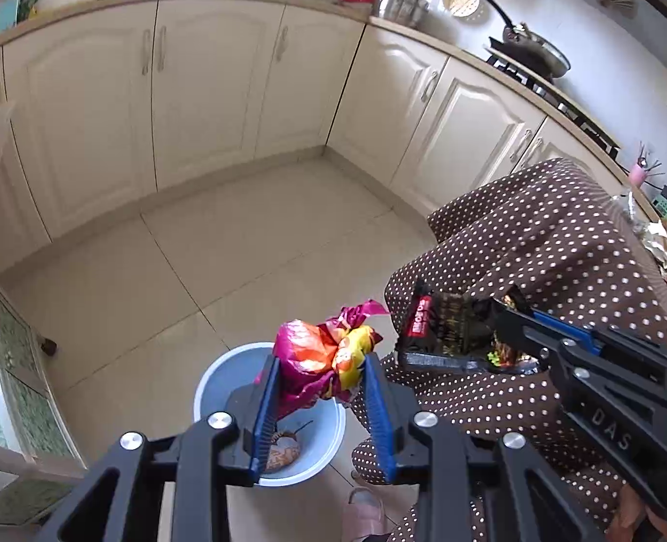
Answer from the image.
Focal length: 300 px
The range from the camera to the spot at pixel <322, 98> is 1156 mm.
The range from the camera to the spot at pixel <161, 311> is 730 mm.
The spot at pixel <150, 237> has a depth from the camera of 869 mm.
Seen from the camera, the spot at pixel <239, 161> lies at a depth of 1107 mm.
